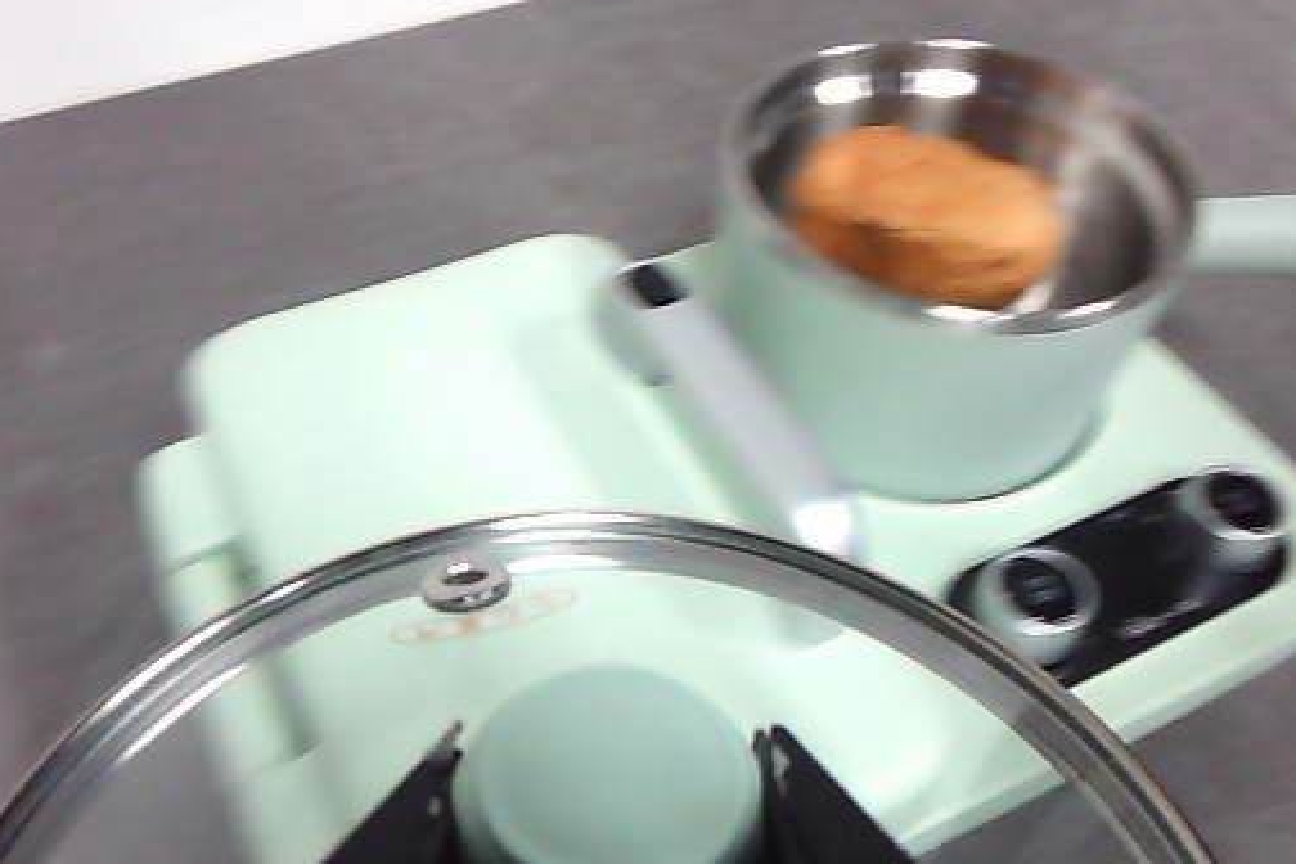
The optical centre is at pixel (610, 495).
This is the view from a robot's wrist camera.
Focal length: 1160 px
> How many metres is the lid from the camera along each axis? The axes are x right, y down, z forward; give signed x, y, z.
(-0.057, 0.051, 0.166)
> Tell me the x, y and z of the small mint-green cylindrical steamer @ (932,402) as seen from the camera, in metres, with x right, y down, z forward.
(0.103, -0.030, 0.375)
